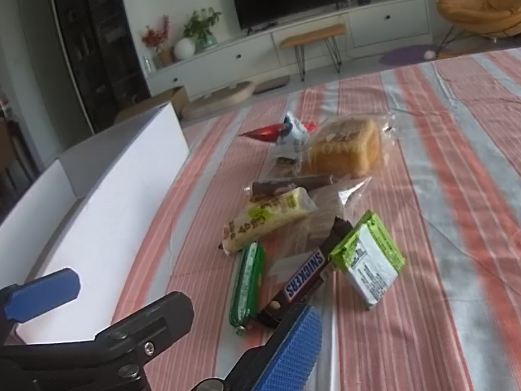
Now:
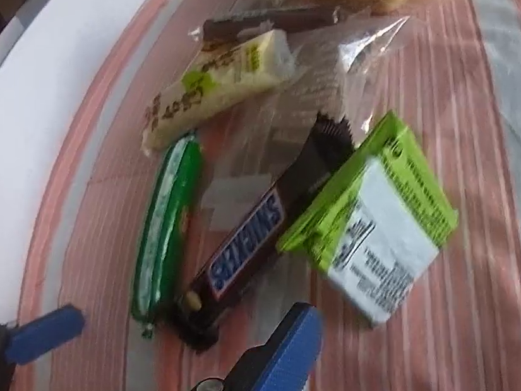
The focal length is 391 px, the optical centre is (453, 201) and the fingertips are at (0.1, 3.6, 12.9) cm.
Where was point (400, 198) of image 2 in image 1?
[376, 243]
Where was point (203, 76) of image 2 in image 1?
[263, 210]
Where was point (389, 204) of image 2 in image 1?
[372, 245]
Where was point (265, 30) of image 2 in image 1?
[292, 188]
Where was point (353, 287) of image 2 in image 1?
[359, 280]
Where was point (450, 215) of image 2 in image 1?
[401, 258]
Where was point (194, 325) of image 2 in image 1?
[274, 317]
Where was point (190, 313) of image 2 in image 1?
[272, 311]
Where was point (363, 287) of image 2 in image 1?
[363, 281]
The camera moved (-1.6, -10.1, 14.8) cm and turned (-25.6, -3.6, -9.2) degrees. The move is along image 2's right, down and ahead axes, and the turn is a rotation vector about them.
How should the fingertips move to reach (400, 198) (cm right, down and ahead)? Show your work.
Same point in image 1: (376, 243)
Lens distortion: small
Corrected for the turn = (376, 243) rotated by (25.6, 3.6, 9.2) degrees = (406, 52)
Disparity in y = 52 - 198 = -146 px
Pixels from centre = 52 - 201 = -149 px
Depth = (focal length * move down - pixels from centre * move ahead) / disparity = (391 * (-10.1) - (-149) * 14.8) / (-146) = (-3949.1 - (-2205.2)) / (-146) = -1743.9 / (-146) = 11.9 cm
Right of the camera = (x - centre x) * depth / focal length = (400 - 453) * 11.9 / 391 = -1.6 cm
Down from the camera = (y - centre y) * depth / focal length = (198 - 201) * 11.9 / 391 = -0.1 cm
From the fingertips = (right, down, depth) - fingertips = (-1.6, -0.1, 11.9) - (0.1, 3.6, 12.9) = (-1.7, -3.7, -1.0) cm
Between the fingers? no
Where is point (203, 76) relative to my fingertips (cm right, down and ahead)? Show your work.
Same point in image 1: (263, 210)
Lens distortion: too large to triangulate
Depth by eye: about 16.5 cm
Right of the camera: about -13.0 cm
Down from the camera: about -6.5 cm
From the fingertips = (right, down, depth) - fingertips = (-13.0, -6.5, 16.5) - (0.1, 3.6, 12.9) = (-13.1, -10.1, 3.6) cm
Between the fingers? no
